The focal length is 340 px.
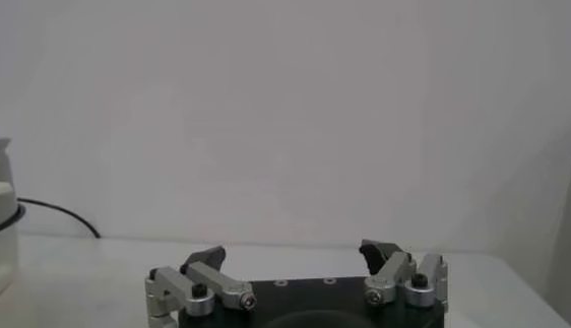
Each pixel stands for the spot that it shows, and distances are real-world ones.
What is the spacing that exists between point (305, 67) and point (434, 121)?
0.212 meters

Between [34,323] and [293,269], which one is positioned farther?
[293,269]

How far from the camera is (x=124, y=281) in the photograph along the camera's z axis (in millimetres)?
479

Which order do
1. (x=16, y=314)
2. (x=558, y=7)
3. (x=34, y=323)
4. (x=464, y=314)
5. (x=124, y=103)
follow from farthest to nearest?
(x=124, y=103) > (x=558, y=7) > (x=464, y=314) > (x=34, y=323) > (x=16, y=314)

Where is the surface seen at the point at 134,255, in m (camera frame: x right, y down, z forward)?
(-0.264, 0.160, 0.571)

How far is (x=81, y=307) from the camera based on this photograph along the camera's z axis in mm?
414

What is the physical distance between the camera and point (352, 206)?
0.560 m

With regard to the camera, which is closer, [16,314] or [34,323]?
[16,314]

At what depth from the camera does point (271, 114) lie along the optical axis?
21.54 inches

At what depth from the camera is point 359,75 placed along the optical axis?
0.514 metres

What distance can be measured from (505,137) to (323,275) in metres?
0.337

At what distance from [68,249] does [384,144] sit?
0.585 metres

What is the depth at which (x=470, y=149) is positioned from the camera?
0.512m

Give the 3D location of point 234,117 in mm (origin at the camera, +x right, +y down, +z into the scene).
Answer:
(-86, -77, 558)

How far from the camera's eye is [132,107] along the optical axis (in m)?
0.583

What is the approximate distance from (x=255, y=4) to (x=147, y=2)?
180 millimetres

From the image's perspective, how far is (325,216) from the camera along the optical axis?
0.571 metres

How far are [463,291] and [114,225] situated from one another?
0.607 meters

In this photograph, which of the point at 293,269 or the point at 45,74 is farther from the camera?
the point at 45,74

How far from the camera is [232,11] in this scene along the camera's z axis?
1.709ft

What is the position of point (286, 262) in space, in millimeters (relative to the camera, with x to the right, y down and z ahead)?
(0, 157, 528)

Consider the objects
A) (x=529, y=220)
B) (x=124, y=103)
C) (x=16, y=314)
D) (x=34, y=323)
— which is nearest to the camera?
(x=16, y=314)

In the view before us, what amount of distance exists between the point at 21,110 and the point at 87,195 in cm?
20.3
